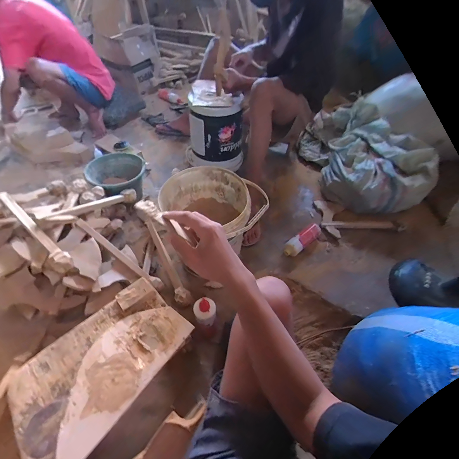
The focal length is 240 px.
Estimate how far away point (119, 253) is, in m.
0.868
